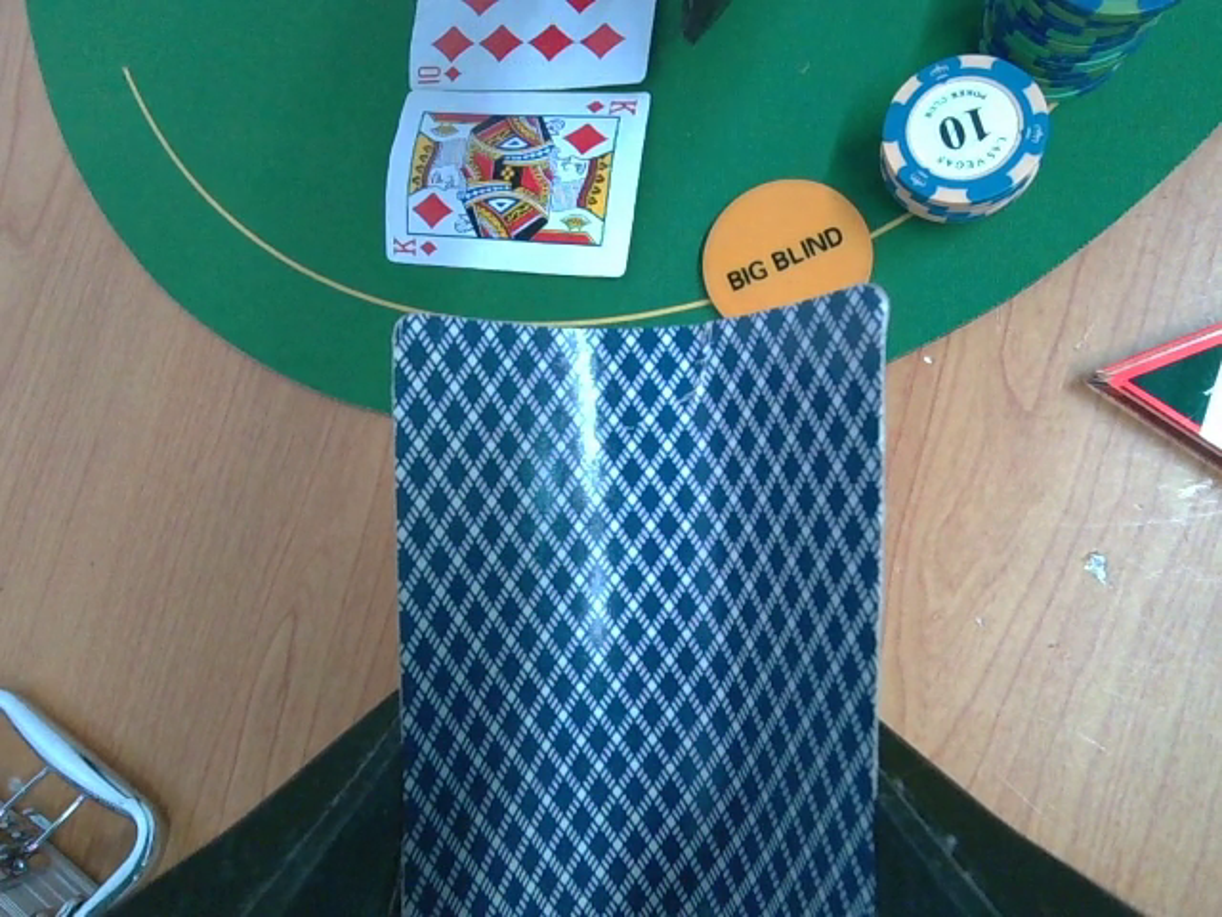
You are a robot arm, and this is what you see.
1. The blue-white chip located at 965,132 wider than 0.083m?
no
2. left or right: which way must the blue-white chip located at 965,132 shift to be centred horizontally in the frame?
left
